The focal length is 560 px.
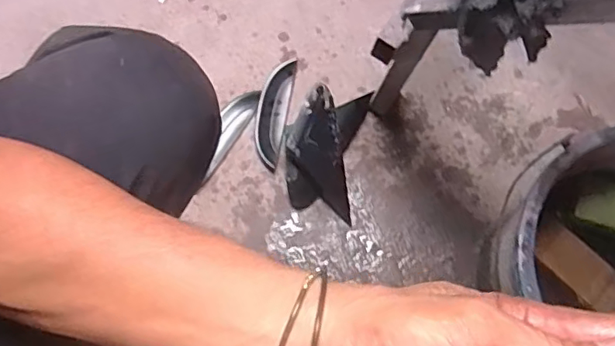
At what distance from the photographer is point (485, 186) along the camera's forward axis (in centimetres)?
76.6

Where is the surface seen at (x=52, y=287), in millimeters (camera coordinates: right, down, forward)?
(-120, 53, 261)

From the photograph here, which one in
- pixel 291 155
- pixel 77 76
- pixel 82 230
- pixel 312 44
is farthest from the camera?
pixel 312 44

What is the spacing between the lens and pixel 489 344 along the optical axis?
23.7 centimetres

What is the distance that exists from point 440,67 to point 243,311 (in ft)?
2.05

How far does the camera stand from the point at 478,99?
0.79 meters

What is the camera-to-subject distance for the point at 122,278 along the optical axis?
25.9cm

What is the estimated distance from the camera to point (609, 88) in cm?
82.4

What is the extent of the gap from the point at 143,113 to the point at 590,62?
2.425ft

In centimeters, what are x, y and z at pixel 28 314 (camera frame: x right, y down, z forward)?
(-13.6, 6.8, 27.2)

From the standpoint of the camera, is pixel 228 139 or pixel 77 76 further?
pixel 228 139

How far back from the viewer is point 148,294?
26.1cm

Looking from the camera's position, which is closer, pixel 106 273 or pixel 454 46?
pixel 106 273

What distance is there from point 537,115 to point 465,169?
13.3 cm

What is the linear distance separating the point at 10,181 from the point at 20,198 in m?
0.01

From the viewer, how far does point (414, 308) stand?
24.5cm

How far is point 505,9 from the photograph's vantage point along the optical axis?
417 mm

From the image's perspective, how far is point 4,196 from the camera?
0.826 feet

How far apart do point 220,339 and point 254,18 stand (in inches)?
24.99

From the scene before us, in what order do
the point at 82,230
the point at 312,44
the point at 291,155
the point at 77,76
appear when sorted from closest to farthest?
the point at 82,230, the point at 77,76, the point at 291,155, the point at 312,44

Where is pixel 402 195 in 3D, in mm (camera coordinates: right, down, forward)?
(125, 28, 762)

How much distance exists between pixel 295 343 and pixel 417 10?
35.2cm

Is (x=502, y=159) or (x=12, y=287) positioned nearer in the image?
(x=12, y=287)
